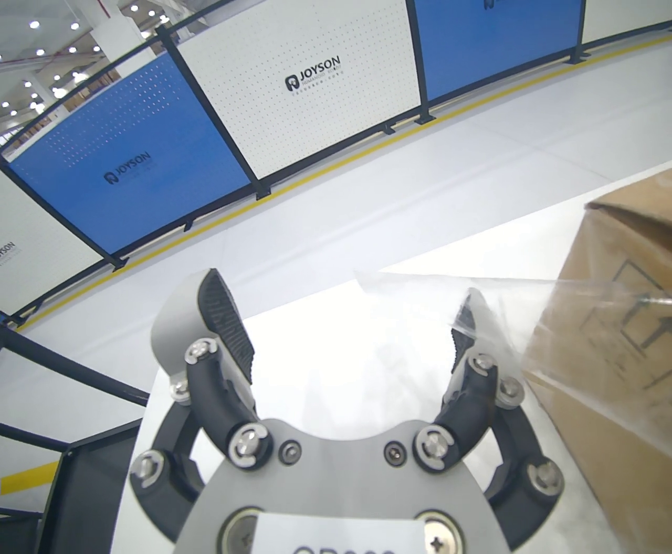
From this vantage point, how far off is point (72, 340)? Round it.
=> Its depth is about 161 cm.
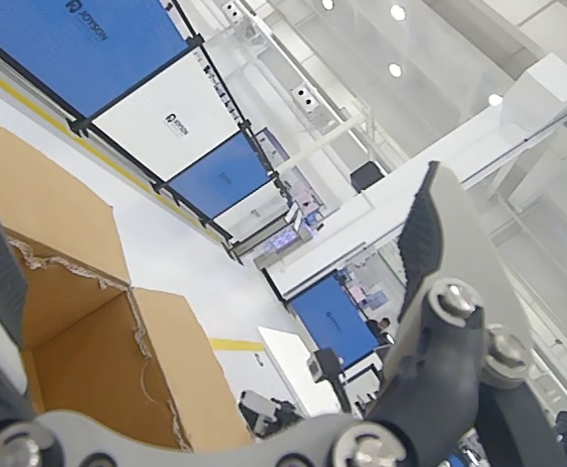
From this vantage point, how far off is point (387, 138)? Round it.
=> Its depth is about 1033 cm.
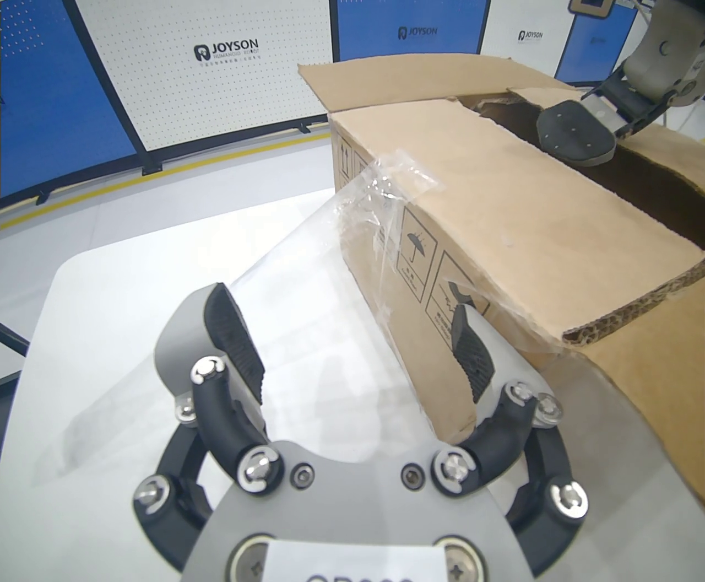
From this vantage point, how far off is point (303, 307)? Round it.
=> Its depth is about 29 cm.
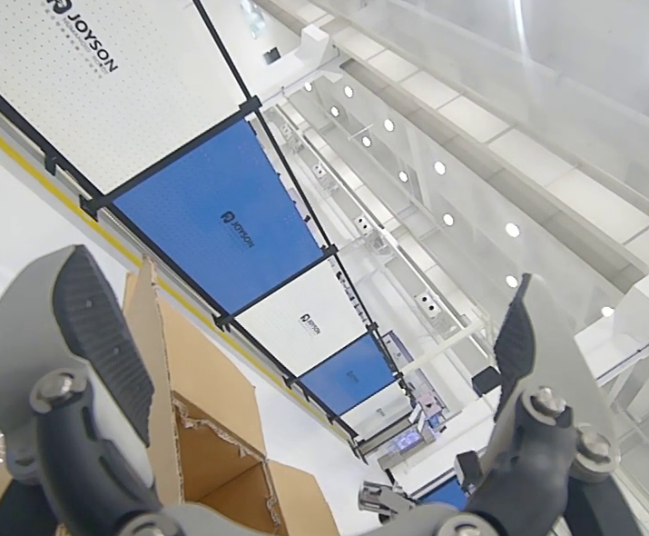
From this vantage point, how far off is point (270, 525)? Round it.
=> Its depth is about 55 cm.
